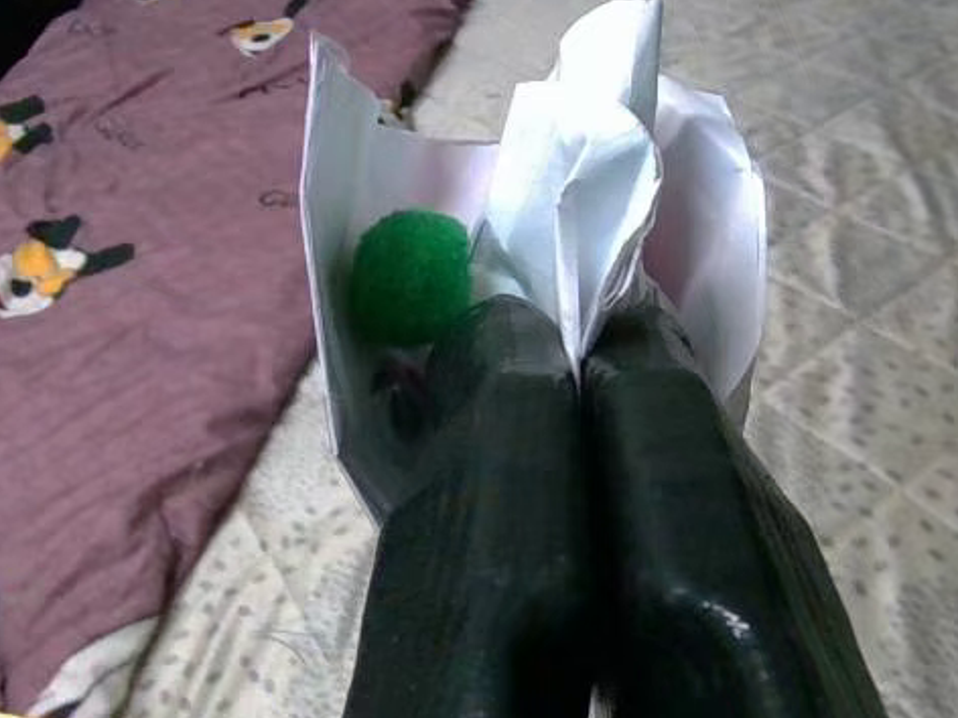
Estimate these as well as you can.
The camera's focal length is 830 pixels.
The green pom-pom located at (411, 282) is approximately 1.4 centimeters in width.
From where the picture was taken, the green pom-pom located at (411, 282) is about 9.8 centimeters away.
